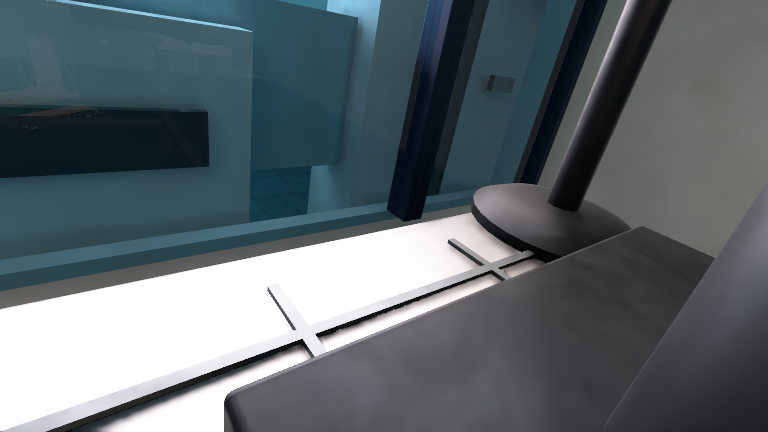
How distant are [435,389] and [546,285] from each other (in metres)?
0.135

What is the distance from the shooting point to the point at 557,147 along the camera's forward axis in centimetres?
248.1

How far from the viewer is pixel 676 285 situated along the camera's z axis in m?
0.299

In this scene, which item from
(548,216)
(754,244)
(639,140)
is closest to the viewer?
(754,244)

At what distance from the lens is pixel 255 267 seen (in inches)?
11.08

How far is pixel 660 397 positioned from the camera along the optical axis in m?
0.130

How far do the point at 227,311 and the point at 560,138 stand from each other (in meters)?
2.609

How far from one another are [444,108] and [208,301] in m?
1.261

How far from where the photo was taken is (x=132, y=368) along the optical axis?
190 millimetres

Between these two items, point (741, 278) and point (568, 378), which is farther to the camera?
point (568, 378)

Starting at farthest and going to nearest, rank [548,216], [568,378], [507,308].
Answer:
[548,216]
[507,308]
[568,378]

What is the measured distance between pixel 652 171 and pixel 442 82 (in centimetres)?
150.8

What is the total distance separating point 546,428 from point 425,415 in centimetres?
5.3

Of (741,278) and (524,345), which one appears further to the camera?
(524,345)

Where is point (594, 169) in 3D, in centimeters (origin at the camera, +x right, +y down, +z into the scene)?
(22.6, -5.0, 40.6)

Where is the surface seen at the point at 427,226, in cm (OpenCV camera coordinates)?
(4.5, 1.1, 39.4)

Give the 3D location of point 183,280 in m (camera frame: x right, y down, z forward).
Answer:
(-0.135, 0.044, 0.255)

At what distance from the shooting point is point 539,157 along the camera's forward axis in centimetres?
198.2

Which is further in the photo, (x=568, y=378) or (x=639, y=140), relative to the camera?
(x=639, y=140)

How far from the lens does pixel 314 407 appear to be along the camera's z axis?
0.494 feet

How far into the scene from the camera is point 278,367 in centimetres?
20.6

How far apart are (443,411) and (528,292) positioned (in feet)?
0.398

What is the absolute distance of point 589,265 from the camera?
30.3 centimetres
